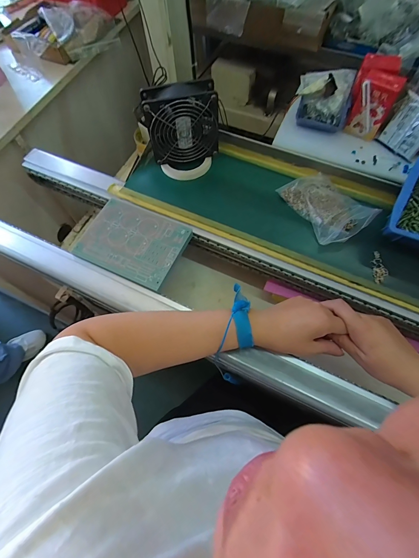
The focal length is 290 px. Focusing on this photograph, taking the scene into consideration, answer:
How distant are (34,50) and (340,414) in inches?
38.84

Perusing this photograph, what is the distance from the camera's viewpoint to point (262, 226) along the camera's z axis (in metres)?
0.53

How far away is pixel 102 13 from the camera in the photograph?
0.74 meters

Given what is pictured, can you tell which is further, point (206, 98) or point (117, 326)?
point (206, 98)

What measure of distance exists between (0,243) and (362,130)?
0.78 metres

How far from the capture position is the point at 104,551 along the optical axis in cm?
13.5

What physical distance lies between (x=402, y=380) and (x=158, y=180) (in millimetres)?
524

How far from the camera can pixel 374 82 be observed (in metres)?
0.60

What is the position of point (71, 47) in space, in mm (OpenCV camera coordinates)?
(-333, -560, 690)

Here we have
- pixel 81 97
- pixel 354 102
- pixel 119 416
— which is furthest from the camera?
pixel 81 97

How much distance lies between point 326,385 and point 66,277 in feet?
1.40

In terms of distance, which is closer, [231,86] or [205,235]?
[205,235]

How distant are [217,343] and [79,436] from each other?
0.20 metres

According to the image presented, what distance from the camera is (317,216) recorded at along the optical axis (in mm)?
475

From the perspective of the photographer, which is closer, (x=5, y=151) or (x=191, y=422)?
(x=191, y=422)

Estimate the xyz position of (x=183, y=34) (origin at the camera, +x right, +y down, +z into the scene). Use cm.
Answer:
(-6.2, -59.1, 68.8)

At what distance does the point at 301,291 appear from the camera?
49.0 cm

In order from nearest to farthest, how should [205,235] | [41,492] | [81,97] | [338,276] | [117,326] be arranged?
1. [41,492]
2. [117,326]
3. [338,276]
4. [205,235]
5. [81,97]

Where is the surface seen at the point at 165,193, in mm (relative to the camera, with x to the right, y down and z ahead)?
(-92, -177, 593)

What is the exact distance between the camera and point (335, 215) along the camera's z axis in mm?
467

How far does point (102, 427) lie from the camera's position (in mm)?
214

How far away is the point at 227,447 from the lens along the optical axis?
301 mm

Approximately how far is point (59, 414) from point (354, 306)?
1.377 ft
